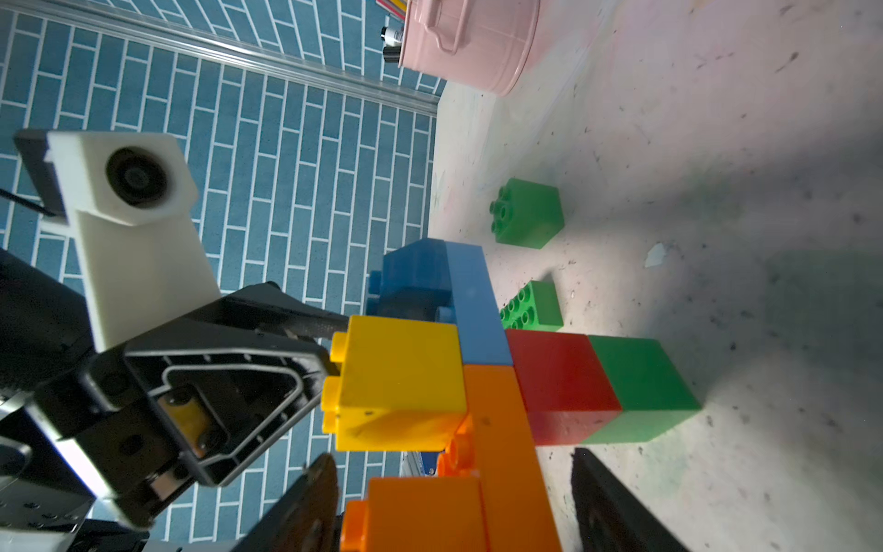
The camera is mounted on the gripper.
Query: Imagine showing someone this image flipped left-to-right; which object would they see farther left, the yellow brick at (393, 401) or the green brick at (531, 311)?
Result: the green brick
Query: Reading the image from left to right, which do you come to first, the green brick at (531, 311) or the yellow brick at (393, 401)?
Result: the yellow brick
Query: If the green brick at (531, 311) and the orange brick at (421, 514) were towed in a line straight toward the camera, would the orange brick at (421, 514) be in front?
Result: yes
